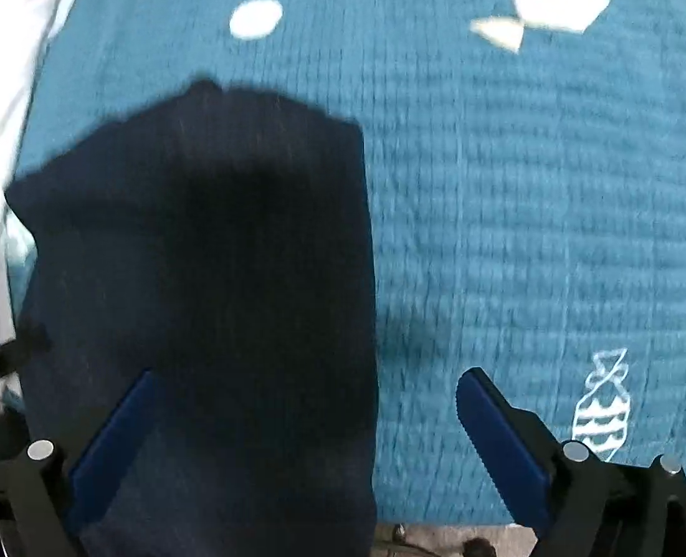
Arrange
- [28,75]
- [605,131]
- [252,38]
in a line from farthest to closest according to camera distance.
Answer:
[28,75] > [252,38] > [605,131]

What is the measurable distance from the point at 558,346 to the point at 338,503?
0.167 metres

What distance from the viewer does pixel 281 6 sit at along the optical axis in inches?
9.21

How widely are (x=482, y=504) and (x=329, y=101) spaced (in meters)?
0.289

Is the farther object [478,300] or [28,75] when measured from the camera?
[28,75]

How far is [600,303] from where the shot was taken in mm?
199

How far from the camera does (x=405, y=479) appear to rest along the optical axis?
0.744ft

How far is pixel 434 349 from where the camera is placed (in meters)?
0.222

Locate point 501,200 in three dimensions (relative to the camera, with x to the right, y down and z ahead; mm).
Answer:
(96, -45, 211)

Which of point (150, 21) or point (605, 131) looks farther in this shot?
point (150, 21)

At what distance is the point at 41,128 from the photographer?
0.972 ft

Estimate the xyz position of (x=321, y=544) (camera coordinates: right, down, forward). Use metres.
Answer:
(-0.009, 0.179, 0.210)

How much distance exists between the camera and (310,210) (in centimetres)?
22.1

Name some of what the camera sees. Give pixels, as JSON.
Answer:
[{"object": "garment", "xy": [206, 284]}]

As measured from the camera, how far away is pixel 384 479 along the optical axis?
0.230 meters

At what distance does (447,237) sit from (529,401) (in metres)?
0.116

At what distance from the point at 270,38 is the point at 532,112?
19.0cm

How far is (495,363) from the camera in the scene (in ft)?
0.703
